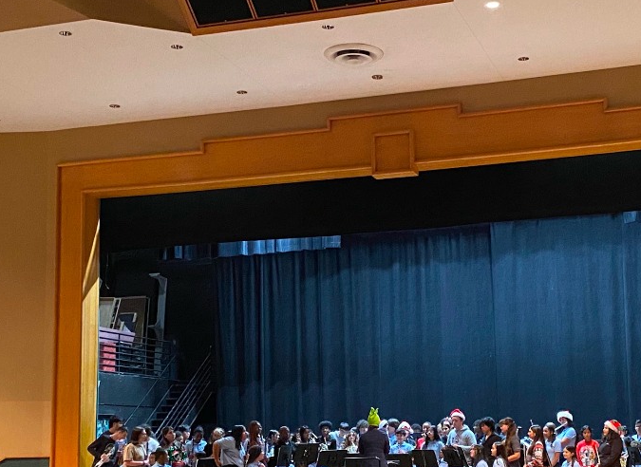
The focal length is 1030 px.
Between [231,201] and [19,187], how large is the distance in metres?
2.56

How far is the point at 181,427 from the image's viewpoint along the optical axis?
14999 millimetres

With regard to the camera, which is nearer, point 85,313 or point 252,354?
point 85,313

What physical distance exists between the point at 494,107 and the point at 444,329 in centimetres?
657

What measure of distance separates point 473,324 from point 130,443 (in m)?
7.17

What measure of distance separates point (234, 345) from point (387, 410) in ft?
9.93

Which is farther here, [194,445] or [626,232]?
[626,232]

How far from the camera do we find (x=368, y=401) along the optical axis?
56.1 feet

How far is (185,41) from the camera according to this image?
383 inches

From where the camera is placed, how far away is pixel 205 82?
1096 cm

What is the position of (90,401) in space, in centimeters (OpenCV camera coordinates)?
(-268, 197, 1221)

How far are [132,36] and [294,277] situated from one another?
347 inches

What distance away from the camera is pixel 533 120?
10.8m

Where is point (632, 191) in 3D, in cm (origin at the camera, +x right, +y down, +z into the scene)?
(334, -46, 1085)

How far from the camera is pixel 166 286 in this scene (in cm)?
1865

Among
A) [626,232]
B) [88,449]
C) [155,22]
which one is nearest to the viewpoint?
[155,22]

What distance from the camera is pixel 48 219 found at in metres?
12.6

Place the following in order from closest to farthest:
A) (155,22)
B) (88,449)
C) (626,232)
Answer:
(155,22) → (88,449) → (626,232)

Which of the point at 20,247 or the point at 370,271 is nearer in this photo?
the point at 20,247

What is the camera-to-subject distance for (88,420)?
12.1 metres

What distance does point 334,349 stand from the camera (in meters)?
17.5

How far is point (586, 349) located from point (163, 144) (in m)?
7.48

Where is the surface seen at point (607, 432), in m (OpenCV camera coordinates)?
(3.01, 2.08, 10.54)
